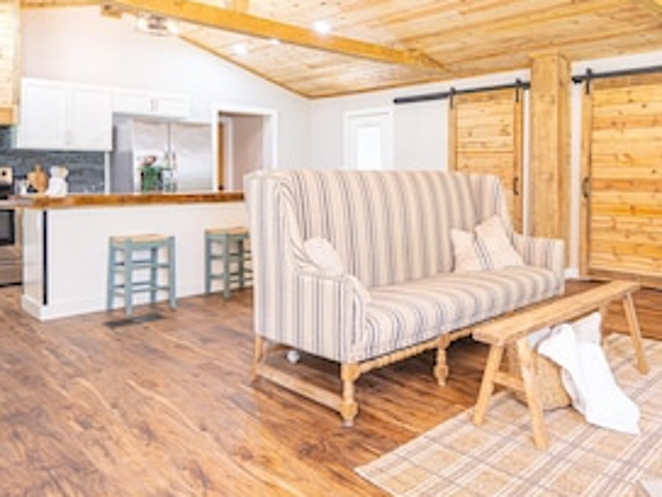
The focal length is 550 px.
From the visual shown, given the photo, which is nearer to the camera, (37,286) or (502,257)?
(502,257)

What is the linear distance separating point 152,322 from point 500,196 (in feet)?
9.15

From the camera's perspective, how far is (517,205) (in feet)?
19.8

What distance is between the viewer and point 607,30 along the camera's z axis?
14.3 feet

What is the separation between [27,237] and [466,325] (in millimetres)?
3747

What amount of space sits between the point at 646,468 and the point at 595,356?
0.59 m

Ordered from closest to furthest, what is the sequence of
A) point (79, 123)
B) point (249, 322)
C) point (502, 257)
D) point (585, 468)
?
point (585, 468) < point (502, 257) < point (249, 322) < point (79, 123)

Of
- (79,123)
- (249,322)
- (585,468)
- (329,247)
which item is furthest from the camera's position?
(79,123)

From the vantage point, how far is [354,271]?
11.1 ft

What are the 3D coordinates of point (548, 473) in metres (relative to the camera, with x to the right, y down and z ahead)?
(0.84, 0.84, 2.06)

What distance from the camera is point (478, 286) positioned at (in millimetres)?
3200

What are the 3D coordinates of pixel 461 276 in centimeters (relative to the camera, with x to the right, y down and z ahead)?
(88, 17, 352)

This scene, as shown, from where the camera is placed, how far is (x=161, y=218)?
5356 mm

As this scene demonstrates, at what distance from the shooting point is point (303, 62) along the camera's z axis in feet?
24.0

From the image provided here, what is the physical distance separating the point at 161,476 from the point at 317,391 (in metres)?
0.78

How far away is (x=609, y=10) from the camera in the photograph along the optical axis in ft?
13.2

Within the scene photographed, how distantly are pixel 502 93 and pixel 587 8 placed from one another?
1.86 meters

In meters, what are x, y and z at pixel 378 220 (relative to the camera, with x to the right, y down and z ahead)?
(0.34, -0.19, 3.50)

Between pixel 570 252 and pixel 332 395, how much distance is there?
361 centimetres

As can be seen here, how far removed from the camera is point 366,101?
7789mm

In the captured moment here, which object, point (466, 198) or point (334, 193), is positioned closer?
point (334, 193)

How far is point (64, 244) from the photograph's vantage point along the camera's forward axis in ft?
16.4

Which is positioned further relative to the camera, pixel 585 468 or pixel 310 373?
pixel 310 373
